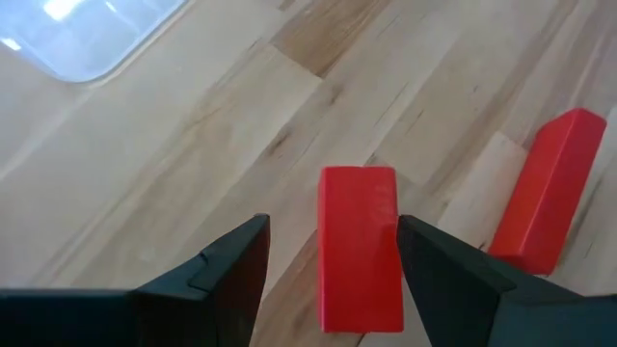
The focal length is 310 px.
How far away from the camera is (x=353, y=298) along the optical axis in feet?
0.36

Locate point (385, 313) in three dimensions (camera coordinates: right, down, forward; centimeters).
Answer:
(2.6, 4.8, 10.8)

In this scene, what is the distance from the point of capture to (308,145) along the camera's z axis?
15.7 centimetres

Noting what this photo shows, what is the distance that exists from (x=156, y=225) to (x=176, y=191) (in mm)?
18

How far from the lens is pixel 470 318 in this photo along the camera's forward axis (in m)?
0.07

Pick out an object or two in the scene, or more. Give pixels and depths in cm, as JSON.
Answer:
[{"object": "red bar", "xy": [359, 245], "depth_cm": 11.4}]

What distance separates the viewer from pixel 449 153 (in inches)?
6.17

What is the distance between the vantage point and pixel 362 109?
0.533 feet

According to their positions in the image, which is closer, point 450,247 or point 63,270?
point 450,247

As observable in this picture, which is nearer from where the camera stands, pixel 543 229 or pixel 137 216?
pixel 543 229

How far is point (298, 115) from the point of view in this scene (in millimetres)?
161

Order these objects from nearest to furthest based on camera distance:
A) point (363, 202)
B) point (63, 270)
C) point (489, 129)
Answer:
point (363, 202) → point (63, 270) → point (489, 129)

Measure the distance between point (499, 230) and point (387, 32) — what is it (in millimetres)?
120

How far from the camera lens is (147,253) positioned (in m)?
0.14

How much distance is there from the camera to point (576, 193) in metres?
0.13

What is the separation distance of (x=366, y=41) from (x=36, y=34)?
7.23 inches

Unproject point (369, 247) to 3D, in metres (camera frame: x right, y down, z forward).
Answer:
(0.021, 0.026, 0.114)

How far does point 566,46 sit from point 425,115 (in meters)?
0.10
